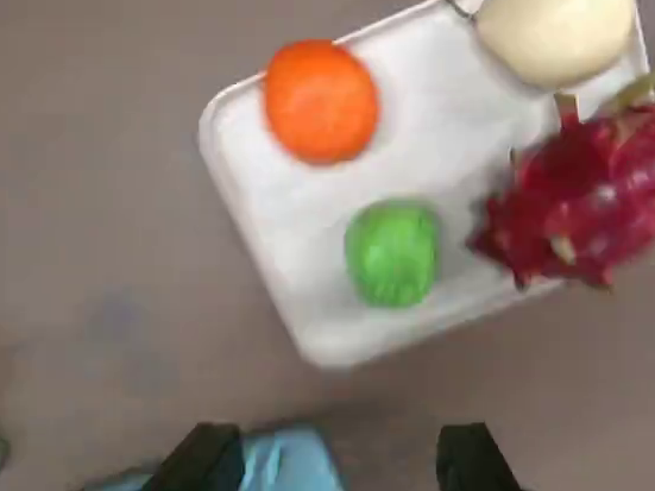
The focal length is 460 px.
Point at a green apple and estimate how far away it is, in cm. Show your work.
Pixel: (392, 252)
Opposite edges: (391, 200), (391, 308)
Size in pixels = 308 - 200 = 108 px
Real size ≈ 7.1 cm
Depth = focal length × real size / size in pixels = 460 × 7.1 / 108 = 30.2 cm
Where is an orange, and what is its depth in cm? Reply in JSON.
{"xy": [320, 101], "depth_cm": 25.8}
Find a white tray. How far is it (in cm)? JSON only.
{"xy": [263, 189], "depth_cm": 33.7}
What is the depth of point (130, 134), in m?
0.324
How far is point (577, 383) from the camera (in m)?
0.393
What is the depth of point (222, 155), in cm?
32.9
